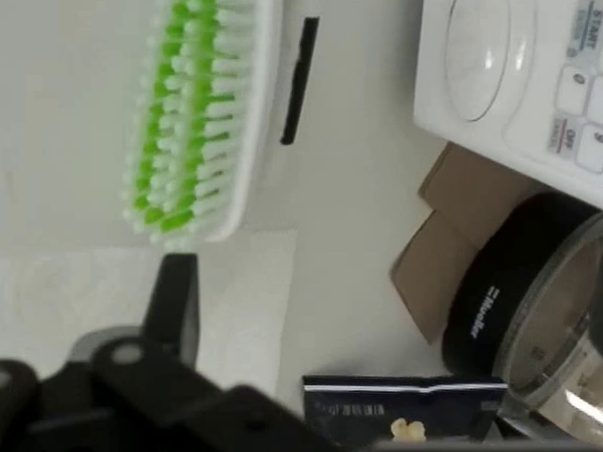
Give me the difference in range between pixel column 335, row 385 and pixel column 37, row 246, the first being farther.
6 inches
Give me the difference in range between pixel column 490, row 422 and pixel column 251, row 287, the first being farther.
4 inches
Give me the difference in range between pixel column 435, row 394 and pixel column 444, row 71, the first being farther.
5 inches
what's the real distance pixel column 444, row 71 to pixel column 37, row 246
7 inches
